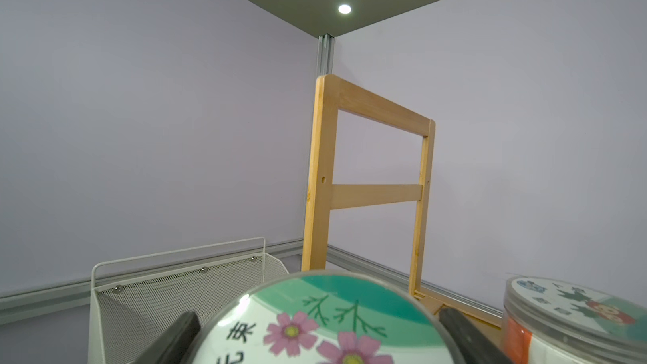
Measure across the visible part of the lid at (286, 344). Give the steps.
Actual span ≈ 8.0 cm
Edge pixels: (192, 344), (454, 344)
Apparent span = 454 − 192 = 262 px
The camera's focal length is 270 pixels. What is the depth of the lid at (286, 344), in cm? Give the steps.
Depth = focal length × actual span ÷ apparent span = 270 × 8.0 ÷ 262 = 8.2 cm
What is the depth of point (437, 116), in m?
0.54
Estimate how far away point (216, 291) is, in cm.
55.6
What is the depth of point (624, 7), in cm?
37.2
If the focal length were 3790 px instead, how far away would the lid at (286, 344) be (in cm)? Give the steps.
Depth = focal length × actual span ÷ apparent span = 3790 × 8.0 ÷ 262 = 115.7 cm
